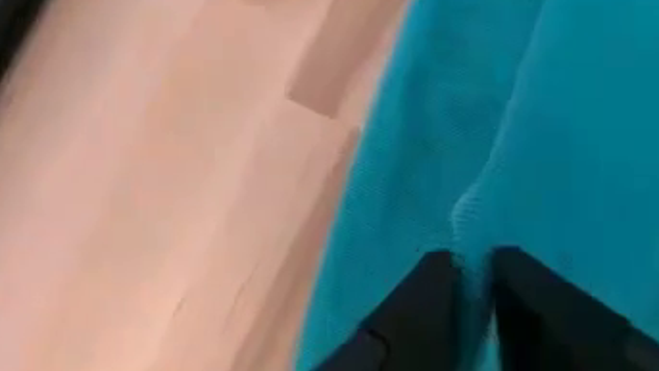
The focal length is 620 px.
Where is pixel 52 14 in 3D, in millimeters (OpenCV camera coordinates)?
(-102, -64, 247)

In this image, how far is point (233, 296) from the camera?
0.223 m

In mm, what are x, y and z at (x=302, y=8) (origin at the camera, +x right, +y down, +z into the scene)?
(-9, -64, 229)

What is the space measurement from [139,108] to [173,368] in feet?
0.304

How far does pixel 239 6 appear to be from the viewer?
234 mm

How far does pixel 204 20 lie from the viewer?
0.236 metres

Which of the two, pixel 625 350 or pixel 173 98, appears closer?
pixel 625 350

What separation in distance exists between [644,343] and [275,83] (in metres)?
0.179

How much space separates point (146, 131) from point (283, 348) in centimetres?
9.2

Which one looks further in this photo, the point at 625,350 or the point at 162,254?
the point at 162,254

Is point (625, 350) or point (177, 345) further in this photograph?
point (177, 345)

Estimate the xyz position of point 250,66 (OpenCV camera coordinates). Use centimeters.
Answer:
(-2.7, -4.3, 23.1)

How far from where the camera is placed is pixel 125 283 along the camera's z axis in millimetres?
231

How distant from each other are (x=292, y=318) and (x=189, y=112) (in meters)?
0.082

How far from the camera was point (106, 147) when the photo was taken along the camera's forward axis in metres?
0.238

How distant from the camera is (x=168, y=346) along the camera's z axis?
22.6cm

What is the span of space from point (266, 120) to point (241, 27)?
0.036 m

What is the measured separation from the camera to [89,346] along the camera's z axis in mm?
231

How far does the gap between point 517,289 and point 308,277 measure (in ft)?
0.452

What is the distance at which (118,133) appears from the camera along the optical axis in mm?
238

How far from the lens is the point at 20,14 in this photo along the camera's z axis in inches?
9.67
